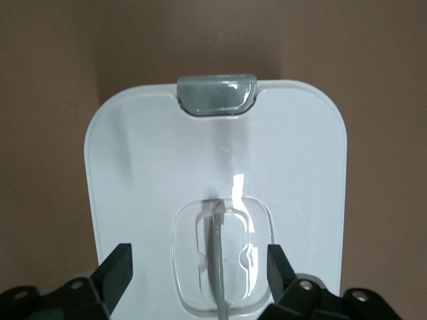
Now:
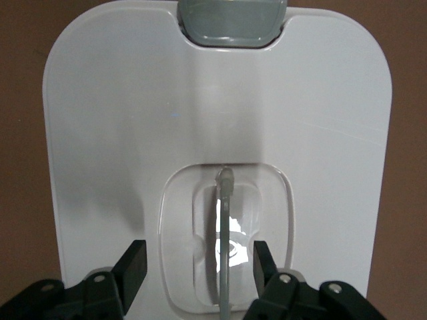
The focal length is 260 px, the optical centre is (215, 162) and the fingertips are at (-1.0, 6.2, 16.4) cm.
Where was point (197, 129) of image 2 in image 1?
[197, 175]
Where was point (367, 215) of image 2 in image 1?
[334, 232]
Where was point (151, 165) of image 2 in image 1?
[164, 202]
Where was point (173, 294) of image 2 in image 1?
[184, 296]
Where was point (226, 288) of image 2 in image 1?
[221, 291]
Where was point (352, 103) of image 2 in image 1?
[314, 147]
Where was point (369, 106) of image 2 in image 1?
[329, 148]
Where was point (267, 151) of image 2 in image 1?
[250, 188]
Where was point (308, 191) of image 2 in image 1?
[284, 216]
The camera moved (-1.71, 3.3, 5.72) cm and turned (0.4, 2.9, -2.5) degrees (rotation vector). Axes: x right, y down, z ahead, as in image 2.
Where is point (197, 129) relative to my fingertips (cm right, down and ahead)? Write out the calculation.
Match in image 1: (197, 175)
Lens distortion: small
With the camera's turn undone = (197, 175) rotated by (-0.4, -2.9, 2.5) degrees = (183, 176)
Parallax in y = 176 - 129 = 47 px
Pixels from centre = 176 - 162 = 14 px
Depth = (focal length × move down - pixels from centre × move ahead) / parallax = (260 × 3.3 - 14 × 5.72) / 47 = (858 - 80.08) / 47 = 777.92 / 47 = 16.6 cm
Right of the camera = (x - centre x) × depth / focal length = (197 - 215) × 16.6 / 260 = -1.1 cm
Down from the camera = (y - centre y) × depth / focal length = (129 - 162) × 16.6 / 260 = -2.1 cm
Offset = (right, down, depth) - fingertips = (-1.1, -2.1, 16.6) - (-1.0, 6.2, 16.4) = (-0.1, -8.3, 0.2) cm
Between the fingers? no
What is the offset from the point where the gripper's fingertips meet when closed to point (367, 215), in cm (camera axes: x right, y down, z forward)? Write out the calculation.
Match in image 1: (334, 232)
Lens distortion: small
With the camera's turn undone = (334, 232) rotated by (-0.4, -2.9, 2.5) degrees = (316, 237)
Parallax in x = 316 - 367 = -51 px
Pixels from centre = 316 - 215 = 101 px
Depth = (focal length × move right - pixels from centre × move ahead) / parallax = (260 × (-1.71) - 101 × 5.72) / (-51) = (-444.6 - 577.72) / (-51) = -1022.32 / (-51) = 20.0 cm
Right of the camera ≈ 11.9 cm
Down from the camera ≈ 4.1 cm
Offset = (right, down, depth) - fingertips = (11.9, 4.1, 20.0) - (-1.0, 6.2, 16.4) = (12.9, -2.1, 3.6) cm
Between the fingers? no
